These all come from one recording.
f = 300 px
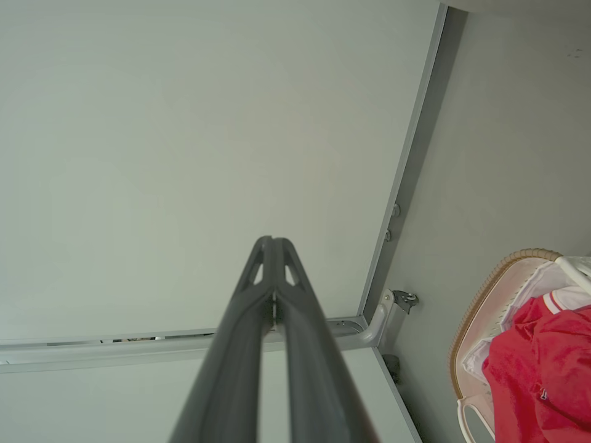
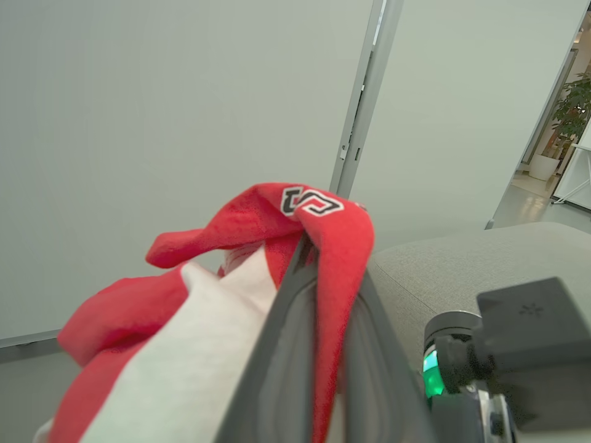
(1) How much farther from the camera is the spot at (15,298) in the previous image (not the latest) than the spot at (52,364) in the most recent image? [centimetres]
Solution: 11.7
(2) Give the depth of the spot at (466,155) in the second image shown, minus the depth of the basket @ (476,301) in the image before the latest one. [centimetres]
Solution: 58.7
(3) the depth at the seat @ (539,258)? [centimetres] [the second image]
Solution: 67.1
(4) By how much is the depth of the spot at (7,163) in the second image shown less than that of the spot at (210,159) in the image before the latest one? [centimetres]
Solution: 21.0
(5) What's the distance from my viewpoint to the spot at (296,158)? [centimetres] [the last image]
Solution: 71.8
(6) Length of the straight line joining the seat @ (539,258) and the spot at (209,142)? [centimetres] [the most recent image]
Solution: 79.5
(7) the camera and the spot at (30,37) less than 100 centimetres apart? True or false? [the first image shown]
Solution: true
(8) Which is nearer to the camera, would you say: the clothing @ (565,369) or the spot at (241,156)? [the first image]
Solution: clothing @ (565,369)
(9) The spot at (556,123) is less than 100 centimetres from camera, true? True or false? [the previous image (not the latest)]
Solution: true
